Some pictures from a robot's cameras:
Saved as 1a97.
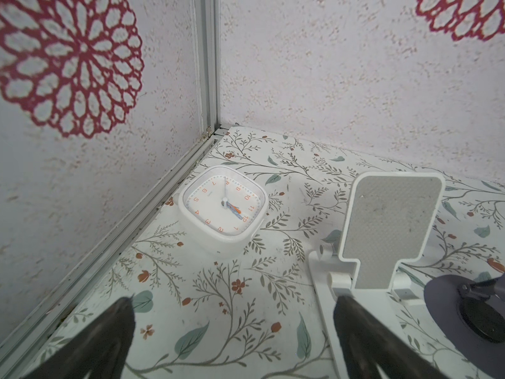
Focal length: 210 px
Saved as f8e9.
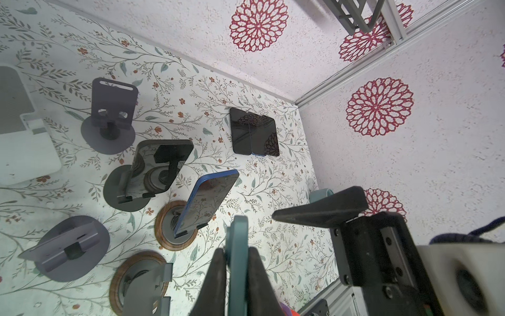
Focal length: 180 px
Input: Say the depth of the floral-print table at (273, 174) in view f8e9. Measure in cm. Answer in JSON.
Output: {"result_cm": 59.6}
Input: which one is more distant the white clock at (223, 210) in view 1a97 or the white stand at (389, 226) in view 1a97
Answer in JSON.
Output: {"result": "white clock"}
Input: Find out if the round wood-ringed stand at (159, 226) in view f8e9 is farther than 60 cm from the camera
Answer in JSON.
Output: {"result": false}
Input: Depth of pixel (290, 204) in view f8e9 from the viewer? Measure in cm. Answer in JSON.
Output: {"result_cm": 60.6}
